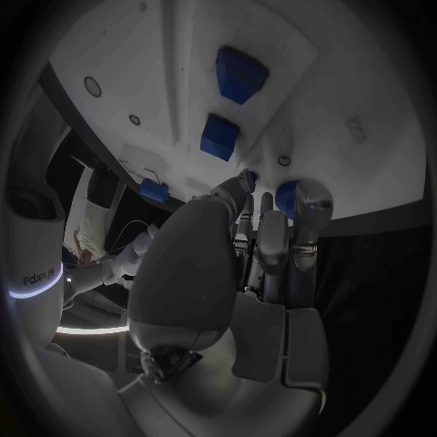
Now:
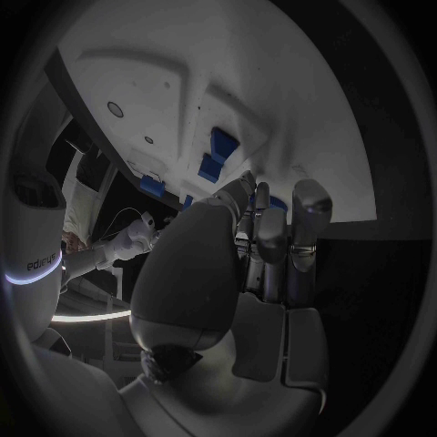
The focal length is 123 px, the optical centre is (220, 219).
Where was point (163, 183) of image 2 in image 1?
[165, 186]
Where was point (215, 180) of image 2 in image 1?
[228, 156]
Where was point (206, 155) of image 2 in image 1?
[211, 117]
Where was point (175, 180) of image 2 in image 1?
[178, 180]
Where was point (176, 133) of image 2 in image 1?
[163, 89]
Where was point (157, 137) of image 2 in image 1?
[143, 113]
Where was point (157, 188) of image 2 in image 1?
[158, 192]
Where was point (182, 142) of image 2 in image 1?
[177, 111]
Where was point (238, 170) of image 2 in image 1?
[262, 143]
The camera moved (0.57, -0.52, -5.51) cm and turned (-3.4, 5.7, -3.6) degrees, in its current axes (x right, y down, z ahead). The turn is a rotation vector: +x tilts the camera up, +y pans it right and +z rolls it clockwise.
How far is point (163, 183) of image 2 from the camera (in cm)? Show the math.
Match in image 1: (165, 186)
Lens distortion: too large to triangulate
Depth by eye ≈ 28.7 cm
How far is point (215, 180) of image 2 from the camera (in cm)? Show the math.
Match in image 1: (228, 156)
Lens distortion: too large to triangulate
Depth by eye ≈ 12.8 cm
